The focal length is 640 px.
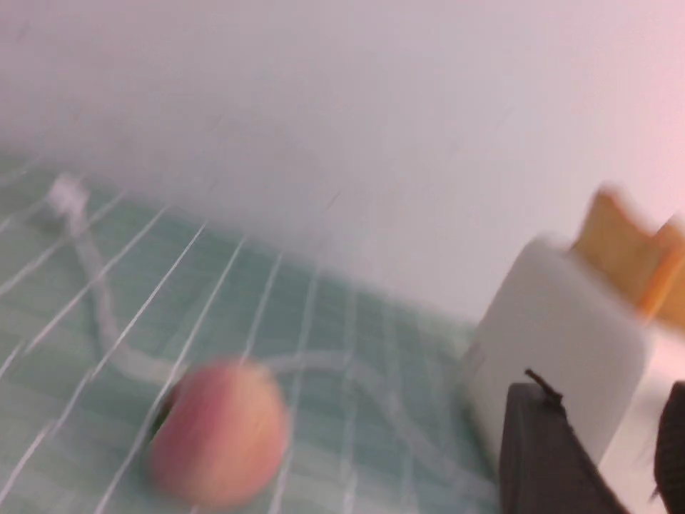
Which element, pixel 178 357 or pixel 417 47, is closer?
pixel 178 357

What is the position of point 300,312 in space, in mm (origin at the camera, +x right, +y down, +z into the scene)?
(-46, 62, 717)

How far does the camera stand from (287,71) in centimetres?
73.8

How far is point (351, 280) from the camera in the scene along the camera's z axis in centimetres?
82.2

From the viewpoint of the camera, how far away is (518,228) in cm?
78.4

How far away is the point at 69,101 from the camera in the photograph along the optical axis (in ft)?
2.513

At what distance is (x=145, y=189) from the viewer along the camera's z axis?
0.794m

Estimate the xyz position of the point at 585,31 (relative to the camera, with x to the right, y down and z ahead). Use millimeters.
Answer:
(263, -244, 698)

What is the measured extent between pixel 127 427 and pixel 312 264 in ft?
1.389

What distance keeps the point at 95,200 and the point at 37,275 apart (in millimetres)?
227

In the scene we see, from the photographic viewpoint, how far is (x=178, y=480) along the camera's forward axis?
1.159 ft

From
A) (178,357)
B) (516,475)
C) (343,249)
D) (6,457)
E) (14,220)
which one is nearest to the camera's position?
(516,475)

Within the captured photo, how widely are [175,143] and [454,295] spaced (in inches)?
15.32

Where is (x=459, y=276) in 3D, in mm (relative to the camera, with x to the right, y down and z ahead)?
(148, 25, 809)

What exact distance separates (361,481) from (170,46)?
525mm

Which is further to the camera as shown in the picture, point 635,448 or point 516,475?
point 635,448

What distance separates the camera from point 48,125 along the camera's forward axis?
0.774 m

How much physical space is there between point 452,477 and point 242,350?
0.213 metres

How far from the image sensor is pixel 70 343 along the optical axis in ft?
1.637

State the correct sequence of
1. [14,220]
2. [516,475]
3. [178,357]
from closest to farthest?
[516,475] → [178,357] → [14,220]

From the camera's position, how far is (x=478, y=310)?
82.4 cm

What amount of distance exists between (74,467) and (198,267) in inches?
13.73

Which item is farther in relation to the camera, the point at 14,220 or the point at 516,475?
the point at 14,220
